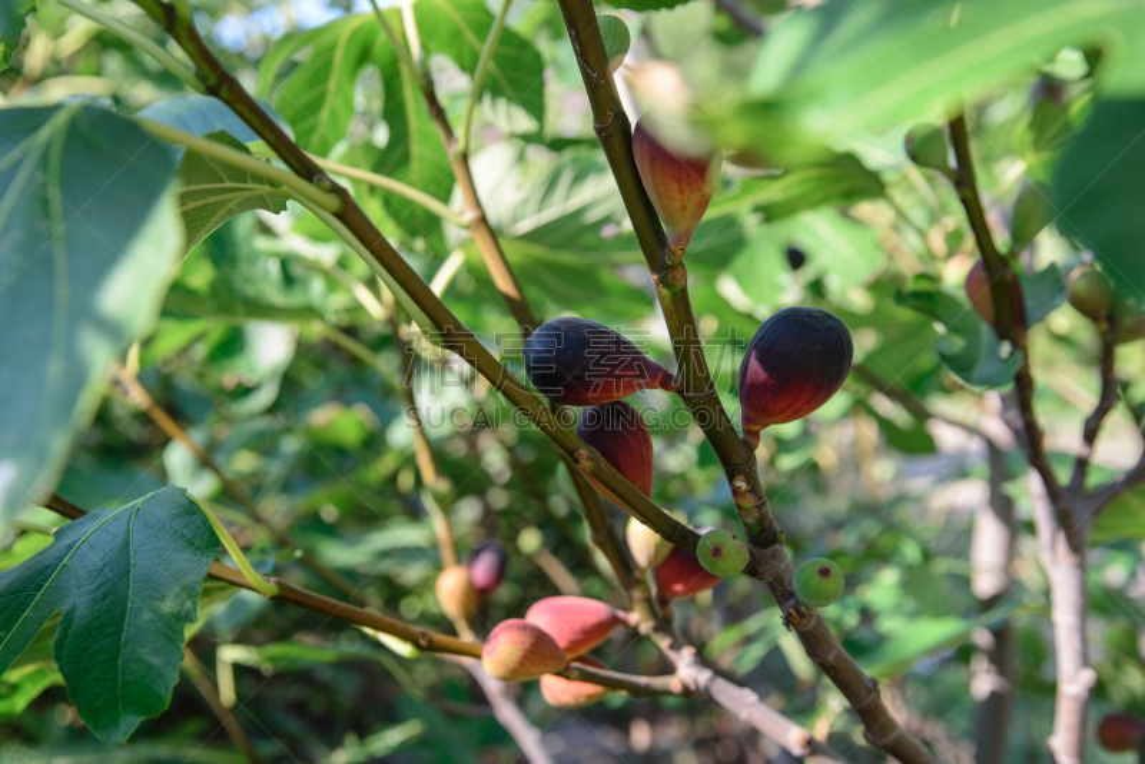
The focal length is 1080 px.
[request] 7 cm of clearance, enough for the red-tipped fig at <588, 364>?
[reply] yes
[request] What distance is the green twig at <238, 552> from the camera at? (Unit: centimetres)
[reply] 43.1
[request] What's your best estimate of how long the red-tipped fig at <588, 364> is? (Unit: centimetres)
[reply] 5.5
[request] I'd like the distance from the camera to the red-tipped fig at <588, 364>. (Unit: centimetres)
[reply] 38.0
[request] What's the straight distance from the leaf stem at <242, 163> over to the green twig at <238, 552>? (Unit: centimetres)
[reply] 16.9
